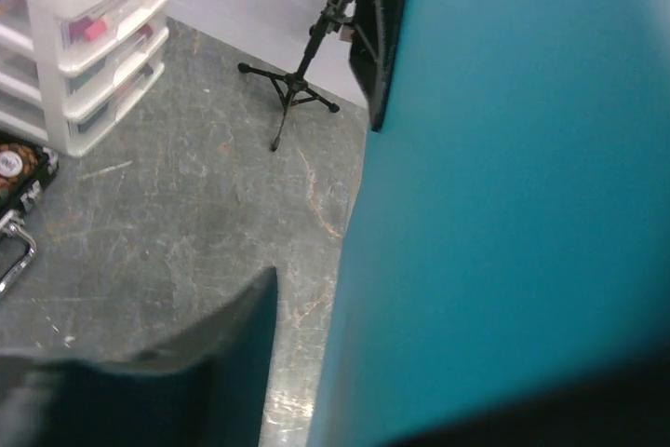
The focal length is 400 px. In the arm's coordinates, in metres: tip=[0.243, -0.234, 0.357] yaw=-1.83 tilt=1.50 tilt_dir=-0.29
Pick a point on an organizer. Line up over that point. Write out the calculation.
Organizer: at (50, 64)
Spot straight below the gripper: (206, 425)
Offset right in the picture ~ -0.224 m
Offset up in the picture ~ 0.296 m
Picture right, in the arm's axes = (cos(yaw), sin(yaw)) = (cos(-1.83), sin(-1.83)) = (-0.256, -0.967)
Picture up, in the arm's axes = (-sin(yaw), cos(yaw)) = (0.967, -0.256)
Move = offset right * picture right + offset up * picture up = -0.224 * (-0.256, -0.967) + 0.296 * (0.967, -0.256) = (0.344, 0.141) m
New position = tip + move = (0.243, -0.234) + (0.344, 0.141) = (0.587, -0.093) m
Distance to move = sqrt(0.344**2 + 0.141**2) = 0.372 m
Lined up before moving (within 0.02 m)? 0.372 >= 0.02, so no
